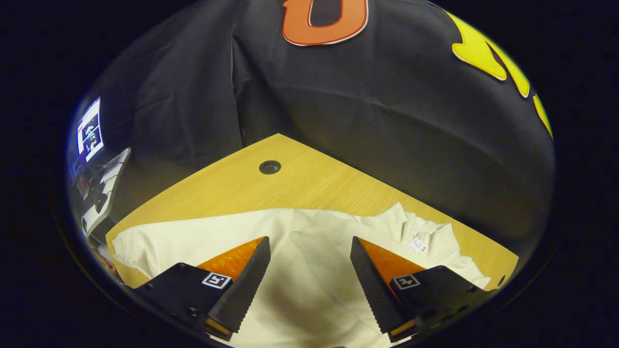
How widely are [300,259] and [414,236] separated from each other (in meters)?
0.20

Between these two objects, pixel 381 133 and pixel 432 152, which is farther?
pixel 381 133

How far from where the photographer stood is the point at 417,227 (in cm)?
24.5

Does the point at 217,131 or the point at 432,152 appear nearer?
the point at 432,152

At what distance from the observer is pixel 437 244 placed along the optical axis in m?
0.20

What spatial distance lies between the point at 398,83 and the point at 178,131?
0.82 m

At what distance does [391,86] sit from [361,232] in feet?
1.01

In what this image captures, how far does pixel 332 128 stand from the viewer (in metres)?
0.40

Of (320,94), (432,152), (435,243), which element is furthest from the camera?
(320,94)

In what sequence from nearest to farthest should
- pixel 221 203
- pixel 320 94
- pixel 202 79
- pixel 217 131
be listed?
pixel 221 203, pixel 320 94, pixel 202 79, pixel 217 131

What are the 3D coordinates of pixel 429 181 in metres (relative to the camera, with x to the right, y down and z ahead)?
(0.258, 0.018, 0.284)

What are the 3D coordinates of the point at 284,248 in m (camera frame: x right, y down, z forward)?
(-0.039, 0.128, 0.222)

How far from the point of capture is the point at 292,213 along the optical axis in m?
0.28

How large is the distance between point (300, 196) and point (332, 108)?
9.77 inches

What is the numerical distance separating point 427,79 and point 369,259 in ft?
1.05

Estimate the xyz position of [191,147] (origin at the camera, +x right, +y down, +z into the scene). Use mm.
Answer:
(-549, -141, 610)

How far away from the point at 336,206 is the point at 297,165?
16.6 cm

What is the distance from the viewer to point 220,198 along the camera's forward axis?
309 millimetres

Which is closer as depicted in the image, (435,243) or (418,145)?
(435,243)

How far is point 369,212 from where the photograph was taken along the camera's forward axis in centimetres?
29.3

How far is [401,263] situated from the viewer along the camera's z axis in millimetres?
87

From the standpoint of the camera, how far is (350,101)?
1.062ft

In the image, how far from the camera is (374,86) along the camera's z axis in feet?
0.87
